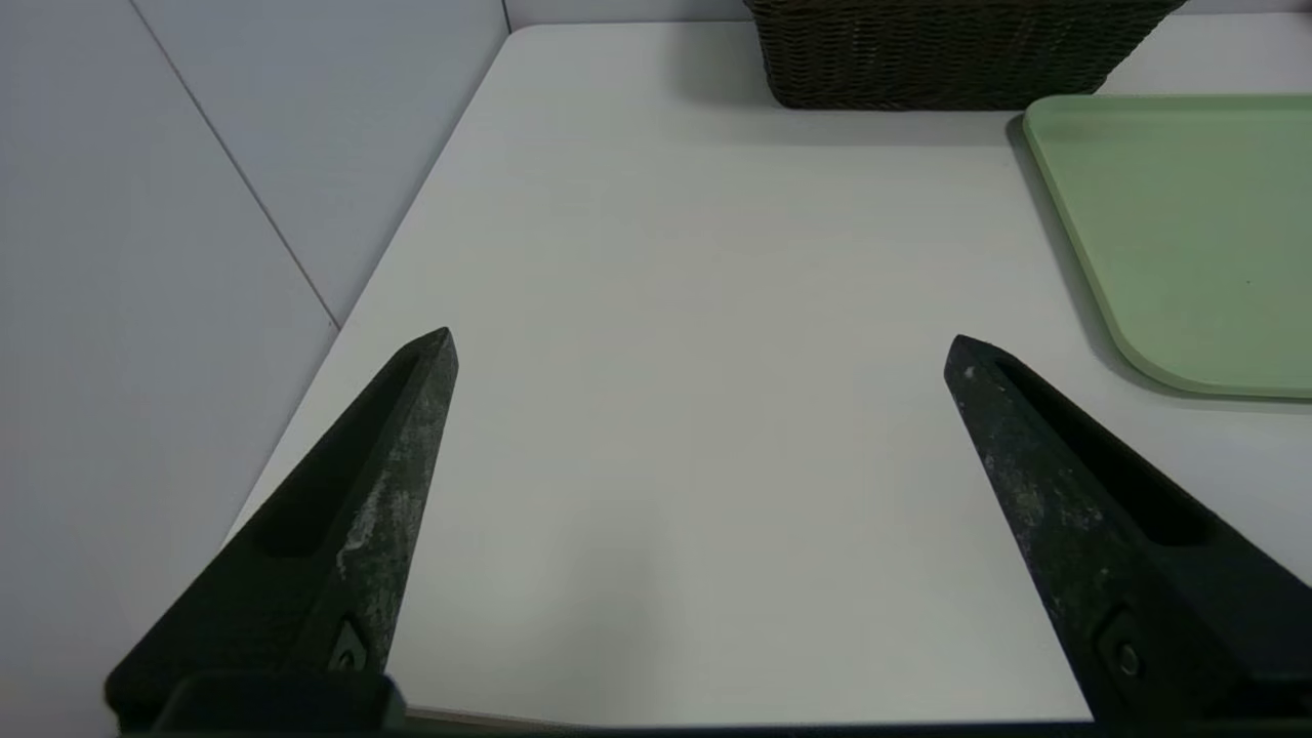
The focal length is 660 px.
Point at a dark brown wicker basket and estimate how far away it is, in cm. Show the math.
Pixel: (872, 54)
Opposite edges: (764, 54), (1126, 54)
Apparent span = 1126 - 764 = 362 px
True span ≈ 23.8 cm
Depth = focal length × true span / apparent span = 660 × 23.8 / 362 = 43.4 cm
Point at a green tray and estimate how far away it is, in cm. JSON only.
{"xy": [1177, 172], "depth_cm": 42.2}
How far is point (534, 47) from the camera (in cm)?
61.5
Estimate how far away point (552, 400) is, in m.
0.343
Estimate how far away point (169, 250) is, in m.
0.274
